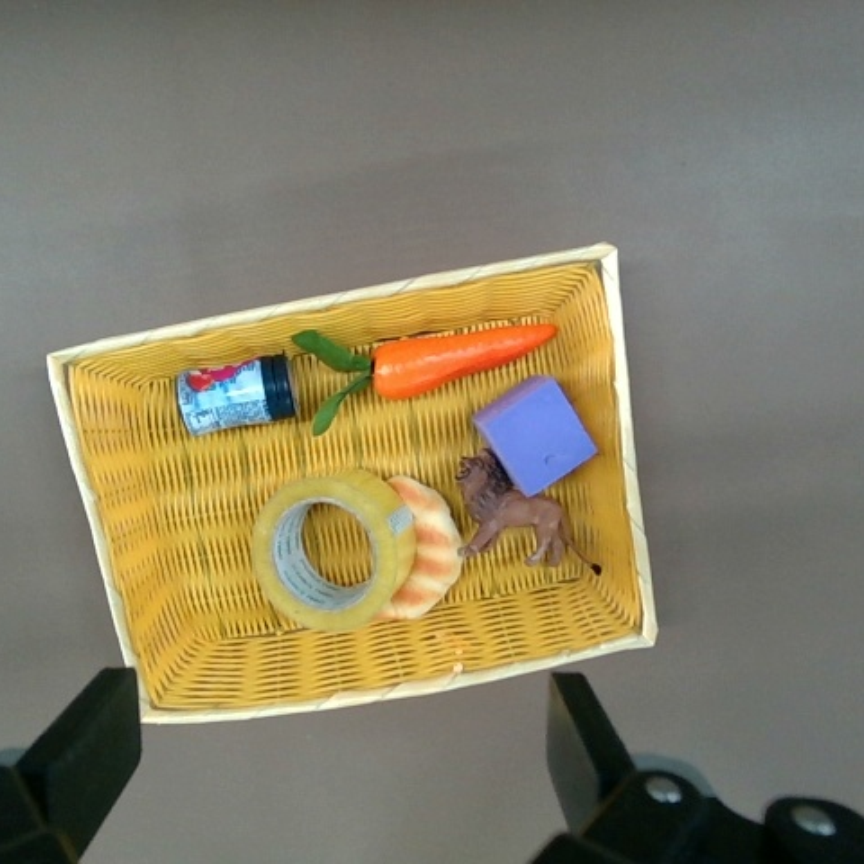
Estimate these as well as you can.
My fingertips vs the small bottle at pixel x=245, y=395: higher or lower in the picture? In the picture, the fingertips appear lower than the small bottle at pixel x=245, y=395.
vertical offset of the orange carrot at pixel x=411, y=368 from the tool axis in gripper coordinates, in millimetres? For the arm to point straight at the orange carrot at pixel x=411, y=368, its up/down shift in the gripper's frame is 68 mm up.
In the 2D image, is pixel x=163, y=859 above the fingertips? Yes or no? No.
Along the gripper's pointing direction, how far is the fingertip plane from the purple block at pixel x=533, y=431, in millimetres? 324 mm ahead.
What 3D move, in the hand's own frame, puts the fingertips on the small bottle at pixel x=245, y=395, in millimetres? The TCP reaches the small bottle at pixel x=245, y=395 after a tool-frame translation of 91 mm left, 50 mm up and 329 mm forward.
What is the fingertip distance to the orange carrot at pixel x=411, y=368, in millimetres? Approximately 354 mm.
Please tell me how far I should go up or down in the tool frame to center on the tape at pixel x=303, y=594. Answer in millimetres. The up/down offset of the tape at pixel x=303, y=594 from the tool axis, in the gripper's own frame, is 96 mm down.
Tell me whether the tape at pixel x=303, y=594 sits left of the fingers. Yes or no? Yes
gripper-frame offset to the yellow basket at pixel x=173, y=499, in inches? Shift 6.3 in left, 1.4 in down and 15.0 in forward.
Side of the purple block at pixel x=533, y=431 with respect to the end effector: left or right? Easy: right.
